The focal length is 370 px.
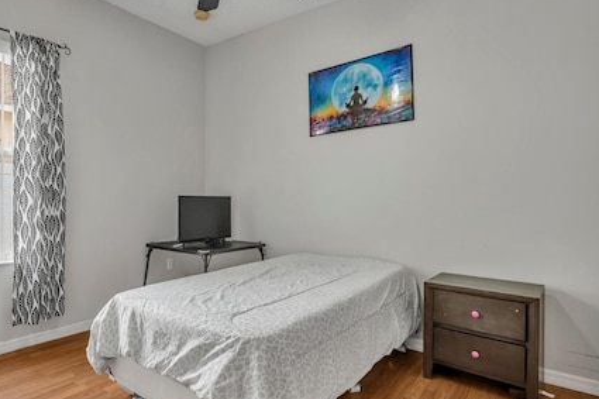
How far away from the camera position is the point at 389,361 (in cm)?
276

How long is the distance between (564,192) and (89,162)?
3.44m

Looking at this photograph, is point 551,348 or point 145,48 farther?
point 145,48

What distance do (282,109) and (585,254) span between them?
248 centimetres

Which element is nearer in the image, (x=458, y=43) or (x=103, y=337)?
(x=103, y=337)

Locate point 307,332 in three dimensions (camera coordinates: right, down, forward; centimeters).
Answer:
(2, 59, 168)

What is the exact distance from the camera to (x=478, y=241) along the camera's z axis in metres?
2.77

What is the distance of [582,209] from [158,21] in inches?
146

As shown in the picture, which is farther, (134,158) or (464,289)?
(134,158)

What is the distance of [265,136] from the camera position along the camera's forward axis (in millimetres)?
3734

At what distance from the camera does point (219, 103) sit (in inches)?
160

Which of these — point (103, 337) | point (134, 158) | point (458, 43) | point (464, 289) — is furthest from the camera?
point (134, 158)

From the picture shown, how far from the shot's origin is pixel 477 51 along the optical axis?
9.14 ft

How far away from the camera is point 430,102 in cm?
293

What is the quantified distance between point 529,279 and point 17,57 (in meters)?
3.83

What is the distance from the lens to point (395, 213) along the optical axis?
3068 millimetres

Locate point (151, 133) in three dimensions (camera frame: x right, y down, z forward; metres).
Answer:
(-1.50, -0.67, 3.52)

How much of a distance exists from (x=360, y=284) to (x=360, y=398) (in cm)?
64

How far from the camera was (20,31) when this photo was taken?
2487mm

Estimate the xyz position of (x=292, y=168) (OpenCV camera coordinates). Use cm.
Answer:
(-10, -30, 357)

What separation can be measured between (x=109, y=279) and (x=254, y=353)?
7.61 ft

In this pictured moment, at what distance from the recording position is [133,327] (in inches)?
68.3

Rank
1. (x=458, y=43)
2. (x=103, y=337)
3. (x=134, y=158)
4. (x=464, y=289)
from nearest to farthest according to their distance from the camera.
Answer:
1. (x=103, y=337)
2. (x=464, y=289)
3. (x=458, y=43)
4. (x=134, y=158)
